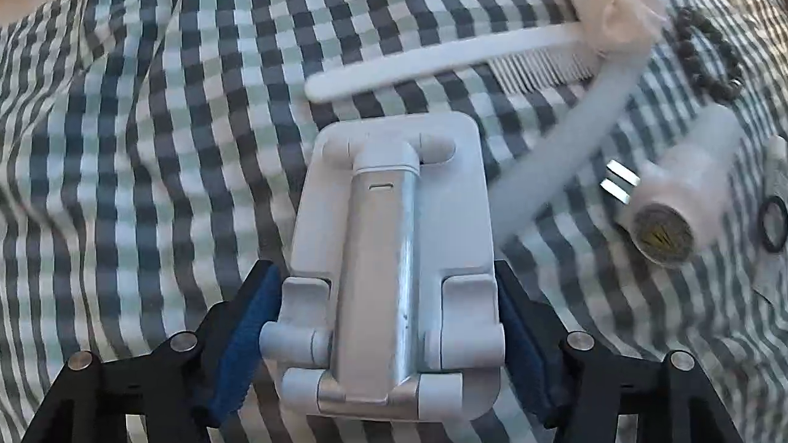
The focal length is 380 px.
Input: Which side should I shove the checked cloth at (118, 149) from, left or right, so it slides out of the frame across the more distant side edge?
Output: left
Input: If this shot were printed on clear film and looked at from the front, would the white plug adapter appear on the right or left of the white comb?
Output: right
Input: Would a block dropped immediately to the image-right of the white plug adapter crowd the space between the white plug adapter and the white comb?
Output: no
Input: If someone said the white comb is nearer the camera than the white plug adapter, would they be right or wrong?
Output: wrong
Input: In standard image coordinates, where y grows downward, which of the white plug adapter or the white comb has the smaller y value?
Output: the white comb
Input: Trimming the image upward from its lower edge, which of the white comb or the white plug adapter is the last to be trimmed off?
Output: the white comb
